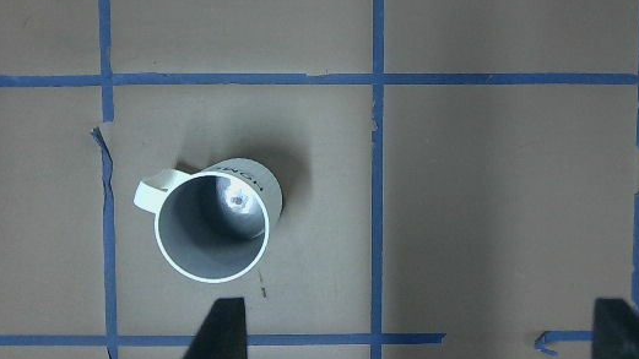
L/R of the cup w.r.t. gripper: Left
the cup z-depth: 51.3 centimetres
